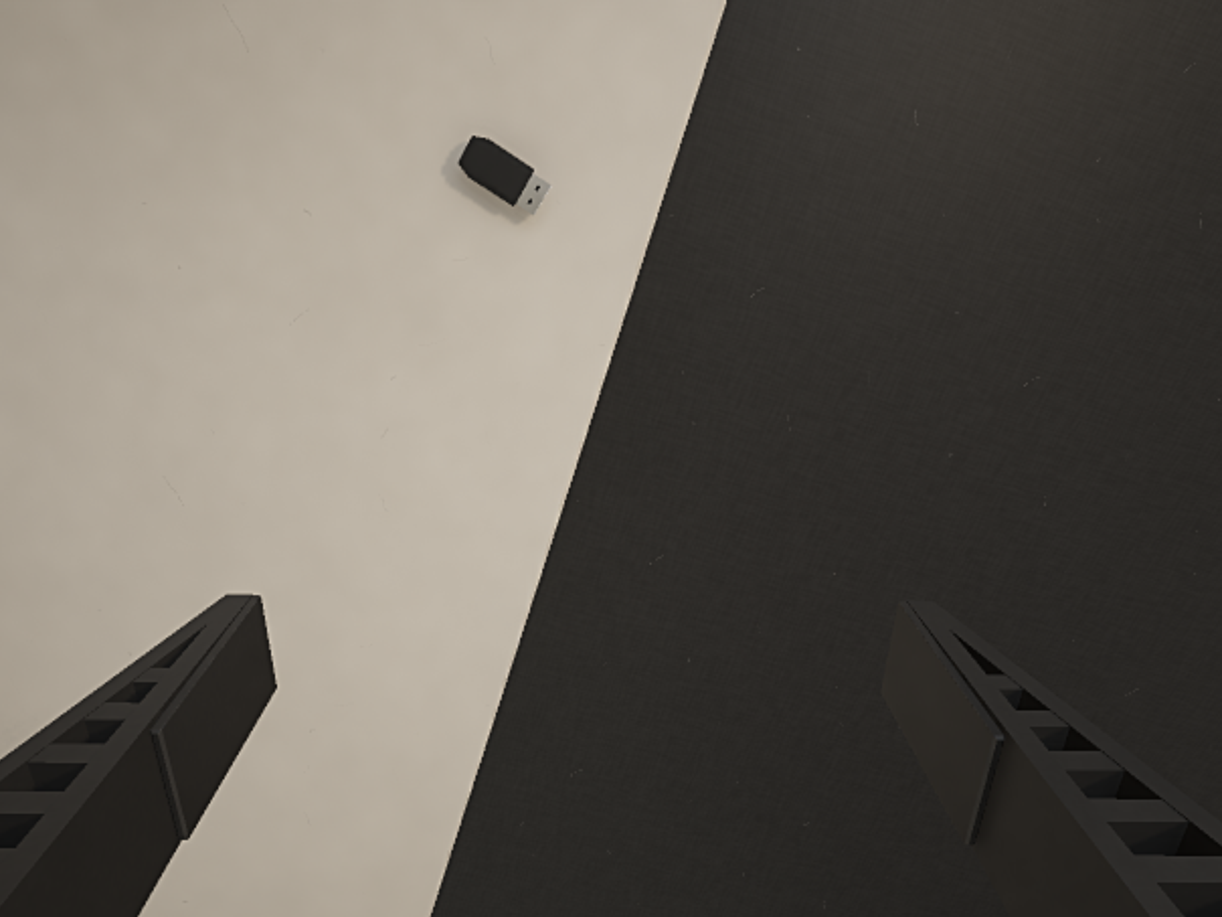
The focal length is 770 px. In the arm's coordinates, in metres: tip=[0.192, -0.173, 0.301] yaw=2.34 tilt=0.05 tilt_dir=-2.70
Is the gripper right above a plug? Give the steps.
Plug: pixel (502, 175)
Where the gripper would land: (575, 355)
Error right in the picture ≈ -0.030 m
Error up in the picture ≈ 0.076 m
Picture right, in the arm's axes = (cos(yaw), sin(yaw)) = (cos(2.34), sin(2.34)) = (-0.696, 0.718)
Picture up, in the arm's axes = (-sin(yaw), cos(yaw)) = (-0.718, -0.696)
Move = error right × picture right + error up × picture up = -0.030 × (-0.696, 0.718) + 0.076 × (-0.718, -0.696) = (-0.034, -0.074) m
New position = tip + move = (0.192, -0.173) + (-0.034, -0.074) = (0.158, -0.247) m
Length of the move = √((-0.034)² + (-0.074)²) = 0.081 m
Lined up (within 0.02 m)? 0.081 ≥ 0.02, so no
